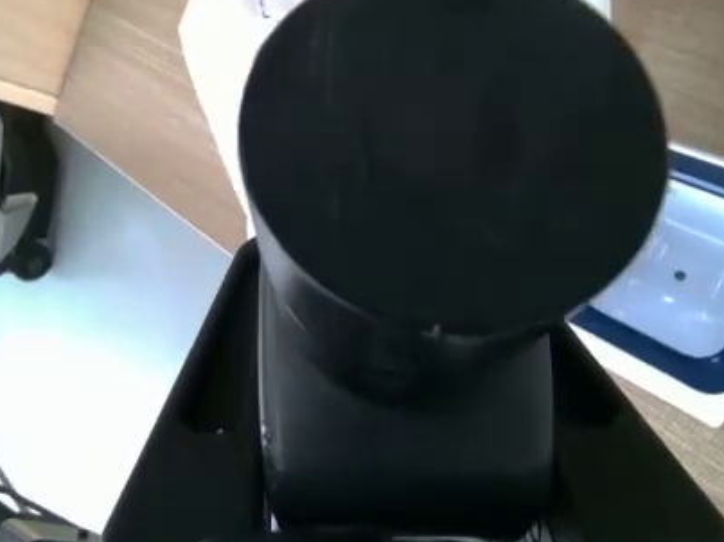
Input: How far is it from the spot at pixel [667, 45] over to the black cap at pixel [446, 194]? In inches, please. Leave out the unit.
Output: 13.6
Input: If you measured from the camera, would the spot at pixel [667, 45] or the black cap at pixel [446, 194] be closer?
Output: black cap at pixel [446, 194]
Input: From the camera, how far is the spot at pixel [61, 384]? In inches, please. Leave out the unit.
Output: 68.4
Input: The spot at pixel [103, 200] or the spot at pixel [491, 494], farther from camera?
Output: spot at pixel [103, 200]
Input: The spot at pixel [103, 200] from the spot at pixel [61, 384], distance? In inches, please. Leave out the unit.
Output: 23.3
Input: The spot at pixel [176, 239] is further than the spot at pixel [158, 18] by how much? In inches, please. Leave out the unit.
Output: 35.6
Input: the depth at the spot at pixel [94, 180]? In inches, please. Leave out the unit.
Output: 65.4
